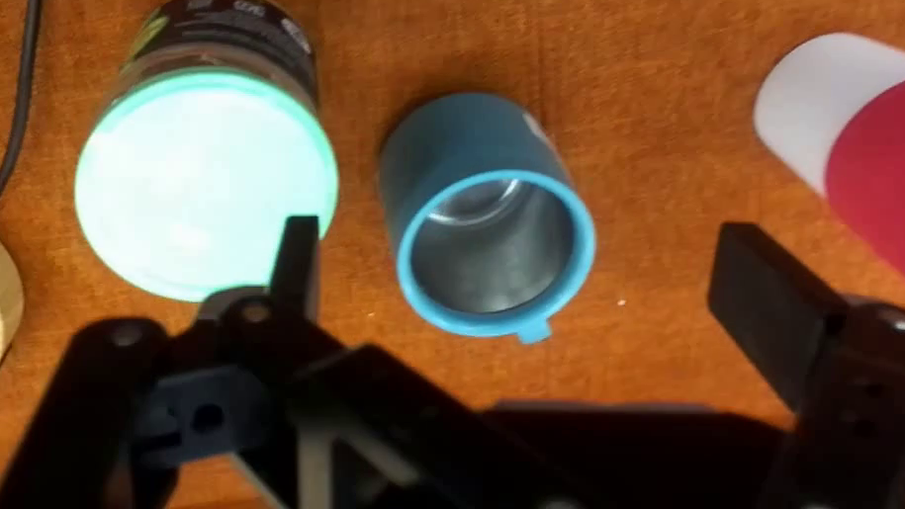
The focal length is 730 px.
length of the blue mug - 112 millimeters.
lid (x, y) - (200, 182)
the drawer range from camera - Drawer not visible.
